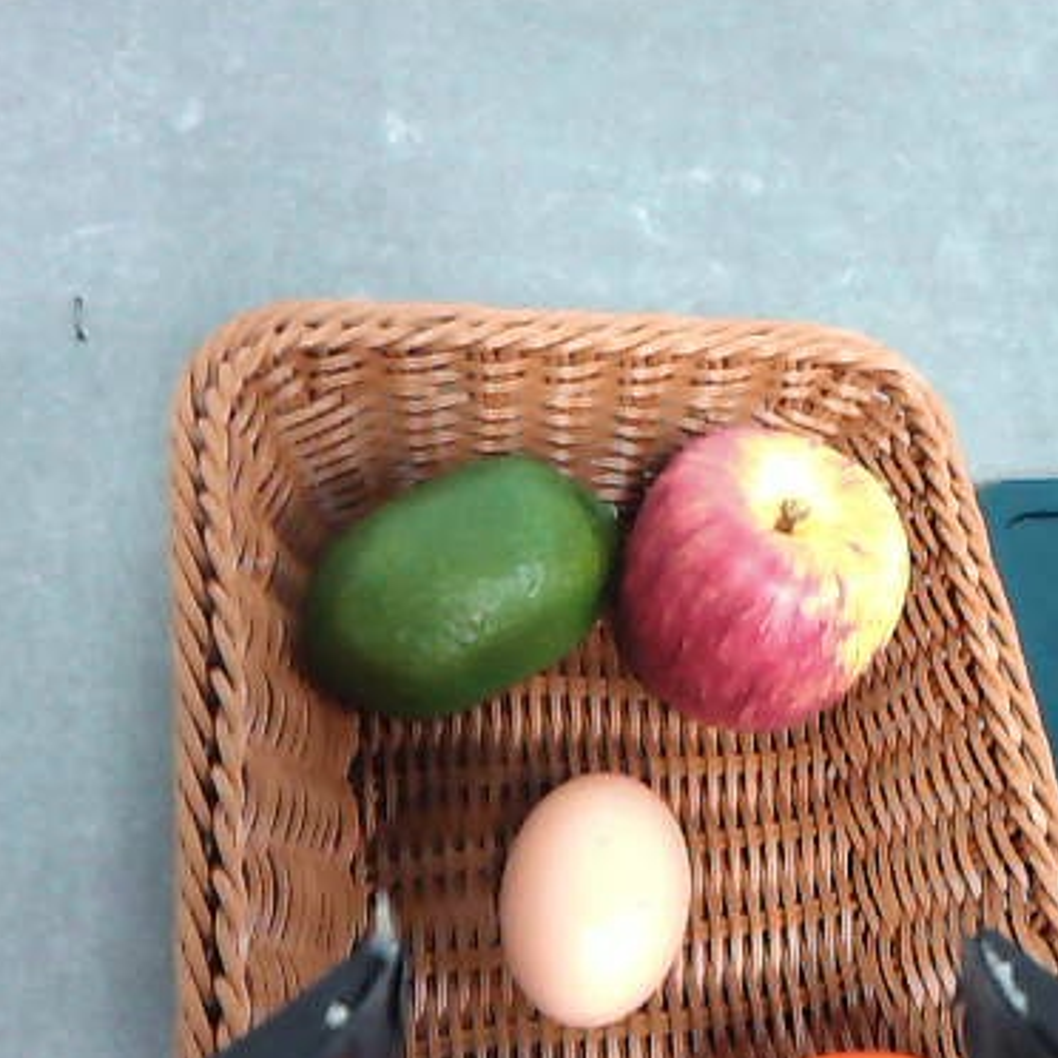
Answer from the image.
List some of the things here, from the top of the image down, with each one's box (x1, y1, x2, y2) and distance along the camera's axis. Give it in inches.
- red apple: [620, 427, 910, 731]; 11.7 in
- green avocado: [304, 455, 617, 717]; 11.6 in
- brown egg: [501, 774, 691, 1027]; 11.2 in

